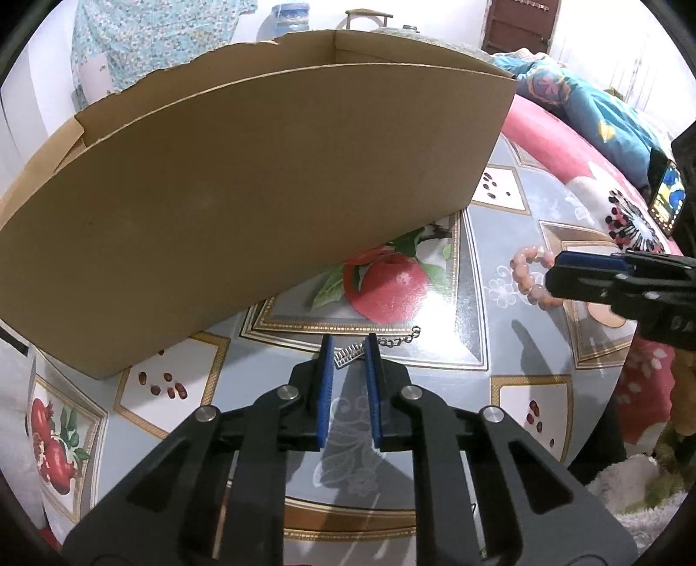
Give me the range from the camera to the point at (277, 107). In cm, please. 6.3
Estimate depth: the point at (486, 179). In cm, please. 22.0
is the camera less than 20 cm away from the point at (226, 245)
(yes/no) Yes
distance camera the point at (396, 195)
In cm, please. 13.1
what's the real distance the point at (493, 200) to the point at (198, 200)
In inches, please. 8.8
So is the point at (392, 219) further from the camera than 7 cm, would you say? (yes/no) Yes
